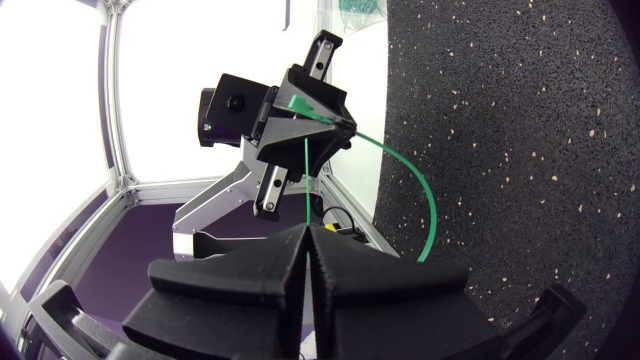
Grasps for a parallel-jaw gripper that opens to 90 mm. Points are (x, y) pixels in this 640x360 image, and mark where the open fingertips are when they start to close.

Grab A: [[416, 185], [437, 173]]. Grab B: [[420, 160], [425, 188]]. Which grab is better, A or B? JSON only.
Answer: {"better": "A", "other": "too_narrow"}

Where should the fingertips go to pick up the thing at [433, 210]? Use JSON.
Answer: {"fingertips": [[420, 189], [442, 191]]}

